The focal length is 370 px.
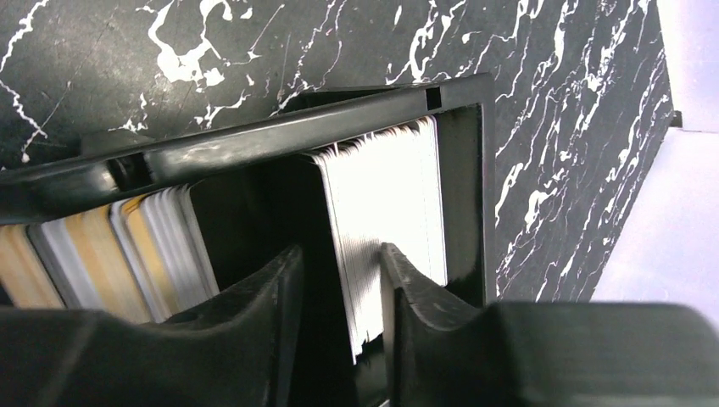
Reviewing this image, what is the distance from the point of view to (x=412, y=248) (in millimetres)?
156

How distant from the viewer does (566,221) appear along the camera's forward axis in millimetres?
386

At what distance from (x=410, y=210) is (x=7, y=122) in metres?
0.141

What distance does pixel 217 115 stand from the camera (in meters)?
0.155

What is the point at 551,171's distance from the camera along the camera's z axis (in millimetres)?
342

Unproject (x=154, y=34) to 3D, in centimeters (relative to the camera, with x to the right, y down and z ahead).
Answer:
(-7.7, -6.5, 13.6)

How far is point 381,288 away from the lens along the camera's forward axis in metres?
0.132

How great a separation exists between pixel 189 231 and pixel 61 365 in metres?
0.090

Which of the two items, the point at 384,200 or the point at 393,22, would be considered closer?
the point at 384,200

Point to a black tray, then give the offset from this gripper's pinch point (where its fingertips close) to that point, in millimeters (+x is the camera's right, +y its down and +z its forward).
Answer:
[463, 145], offset (50, -43, 0)

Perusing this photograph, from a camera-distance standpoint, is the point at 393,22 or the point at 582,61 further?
the point at 582,61

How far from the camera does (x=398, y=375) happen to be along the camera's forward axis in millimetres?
83

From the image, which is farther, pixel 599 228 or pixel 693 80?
pixel 693 80

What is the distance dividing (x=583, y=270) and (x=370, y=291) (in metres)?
0.401

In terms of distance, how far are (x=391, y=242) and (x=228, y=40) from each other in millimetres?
107

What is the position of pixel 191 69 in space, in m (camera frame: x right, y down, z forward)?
(-0.067, -0.055, 0.145)

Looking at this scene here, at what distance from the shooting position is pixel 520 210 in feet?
1.056

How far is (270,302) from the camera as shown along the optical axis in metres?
0.090
